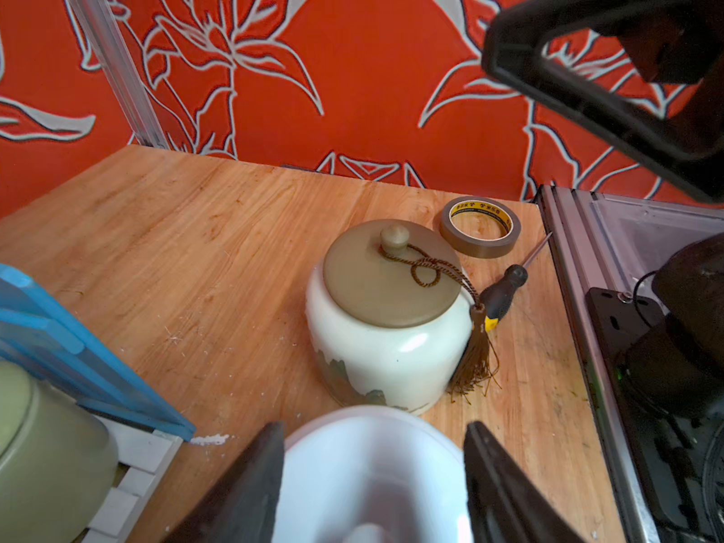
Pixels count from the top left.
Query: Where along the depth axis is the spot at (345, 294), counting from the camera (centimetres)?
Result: 19.7
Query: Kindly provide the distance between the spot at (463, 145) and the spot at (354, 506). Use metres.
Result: 0.491
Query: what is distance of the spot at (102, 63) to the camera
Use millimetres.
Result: 504
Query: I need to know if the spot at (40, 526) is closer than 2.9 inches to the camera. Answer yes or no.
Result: no
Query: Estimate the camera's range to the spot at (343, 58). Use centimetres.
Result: 45.0
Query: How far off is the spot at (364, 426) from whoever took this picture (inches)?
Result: 4.9
